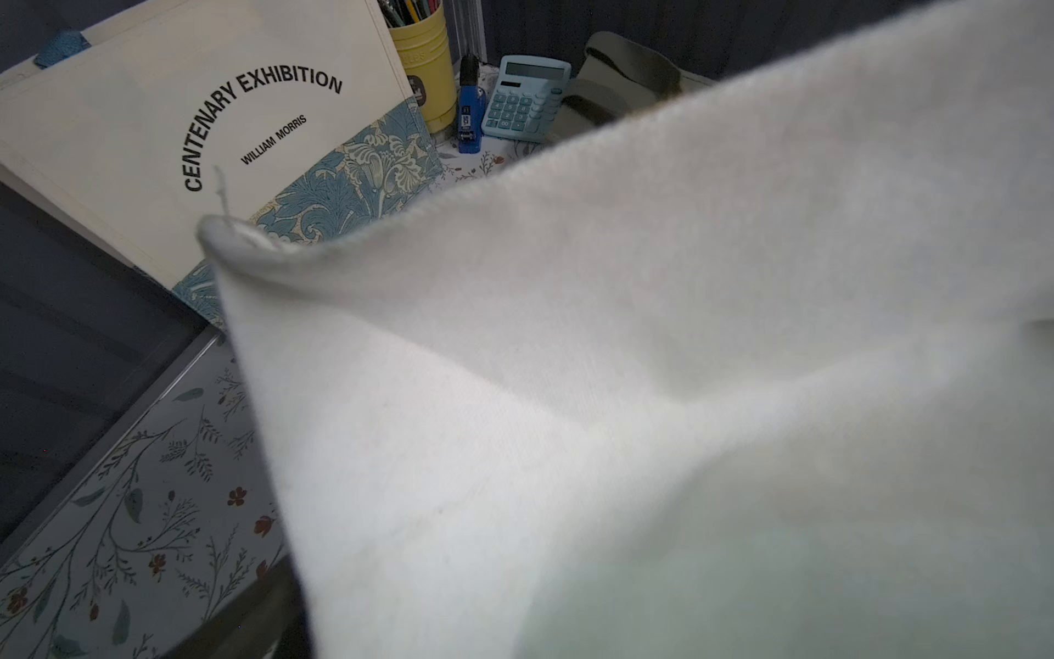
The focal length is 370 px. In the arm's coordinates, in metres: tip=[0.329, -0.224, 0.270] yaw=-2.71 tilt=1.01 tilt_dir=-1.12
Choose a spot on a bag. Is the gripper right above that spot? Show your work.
Bag: pixel (199, 117)
Spot straight below the gripper: (539, 558)
Gap right in the image ≈ -0.300 m
Gap up in the image ≈ 0.321 m
Image right, in the arm's axes = (cos(yaw), sin(yaw)) = (cos(-2.71), sin(-2.71)) = (-0.908, -0.418)
Image up, in the arm's axes = (-sin(yaw), cos(yaw)) = (0.418, -0.908)
Move = gap right × image right + gap up × image up = -0.300 × (-0.908, -0.418) + 0.321 × (0.418, -0.908) = (0.407, -0.166) m
Goal = tip + move = (0.329, -0.224) + (0.407, -0.166) = (0.736, -0.390) m
Length of the move = √(0.407² + (-0.166)²) = 0.440 m
Lined up (within 0.02 m)? 0.440 ≥ 0.02, so no
